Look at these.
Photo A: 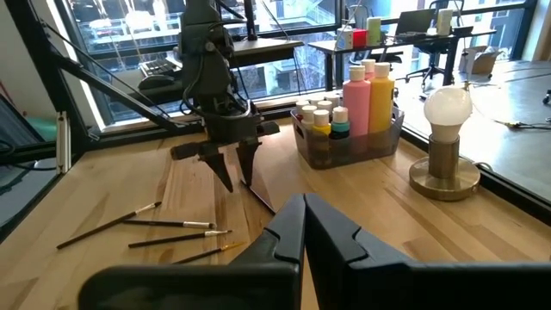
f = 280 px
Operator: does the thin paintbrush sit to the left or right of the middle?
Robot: Left
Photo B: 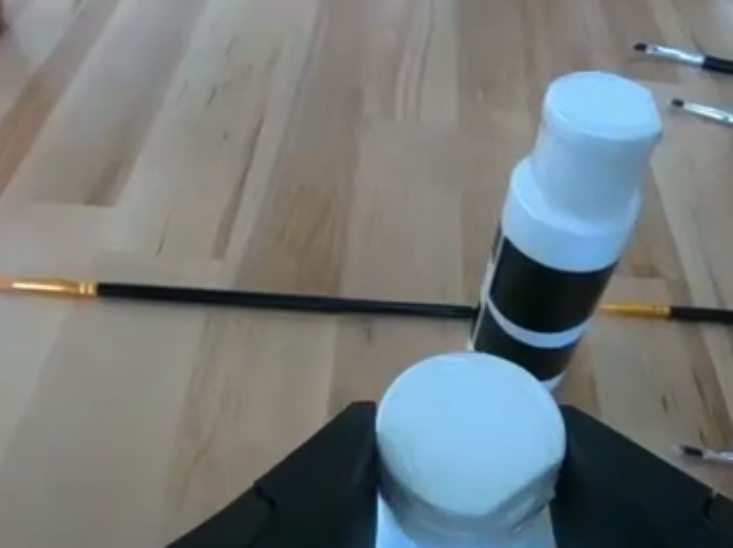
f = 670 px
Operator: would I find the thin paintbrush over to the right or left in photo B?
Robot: Right
